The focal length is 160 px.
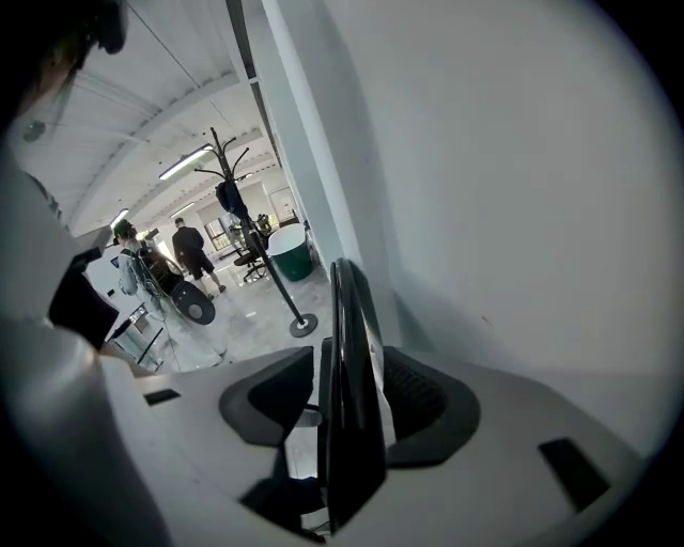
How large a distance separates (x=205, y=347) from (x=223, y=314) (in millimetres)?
1005

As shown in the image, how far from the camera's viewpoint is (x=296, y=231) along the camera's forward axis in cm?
271.4

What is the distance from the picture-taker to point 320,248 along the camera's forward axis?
105.6cm

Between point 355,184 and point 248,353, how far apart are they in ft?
5.786

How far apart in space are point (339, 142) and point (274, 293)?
2.393 meters

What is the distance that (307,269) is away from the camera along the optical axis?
239.4 centimetres

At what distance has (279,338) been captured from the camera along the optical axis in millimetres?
1433

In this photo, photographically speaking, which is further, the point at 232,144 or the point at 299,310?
the point at 232,144

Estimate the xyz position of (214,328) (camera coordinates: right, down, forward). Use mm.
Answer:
(-1805, 825, 1846)

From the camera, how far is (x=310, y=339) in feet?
4.357

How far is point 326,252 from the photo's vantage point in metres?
1.077

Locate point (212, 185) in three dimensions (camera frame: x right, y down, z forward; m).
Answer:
(-3.868, -2.506, 3.690)

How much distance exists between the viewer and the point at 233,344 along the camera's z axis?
1.503 metres

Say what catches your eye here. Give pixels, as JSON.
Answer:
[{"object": "rounded backrest", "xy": [347, 322]}]

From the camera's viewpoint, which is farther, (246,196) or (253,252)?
(246,196)

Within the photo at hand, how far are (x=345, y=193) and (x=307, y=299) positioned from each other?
5.980ft

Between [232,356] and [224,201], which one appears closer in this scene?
[224,201]

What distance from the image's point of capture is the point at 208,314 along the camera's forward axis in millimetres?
1110
